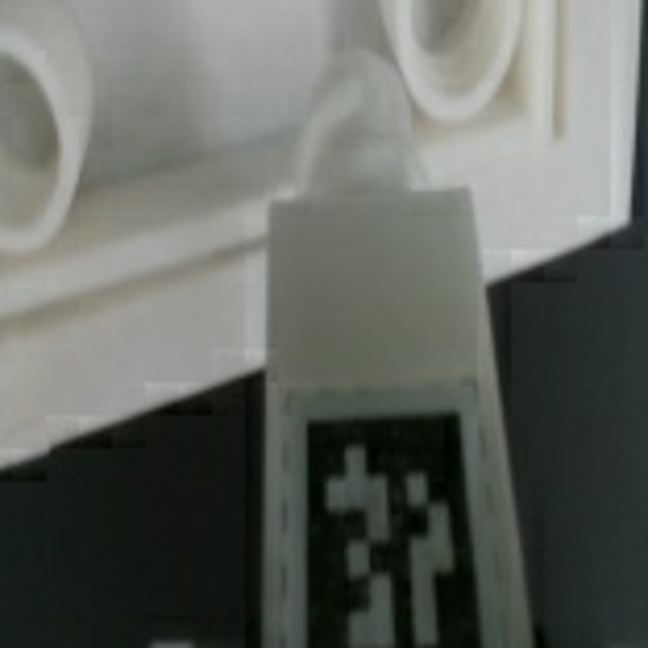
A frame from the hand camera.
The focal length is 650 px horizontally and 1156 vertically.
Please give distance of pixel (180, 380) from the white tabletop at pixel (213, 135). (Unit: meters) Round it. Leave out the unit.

0.04

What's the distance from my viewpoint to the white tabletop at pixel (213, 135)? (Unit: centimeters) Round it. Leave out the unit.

20

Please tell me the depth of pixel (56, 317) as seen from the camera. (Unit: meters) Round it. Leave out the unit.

0.18

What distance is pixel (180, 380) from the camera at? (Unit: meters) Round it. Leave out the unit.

0.19

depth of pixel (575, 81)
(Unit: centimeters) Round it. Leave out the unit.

18

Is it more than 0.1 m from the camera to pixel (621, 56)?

yep

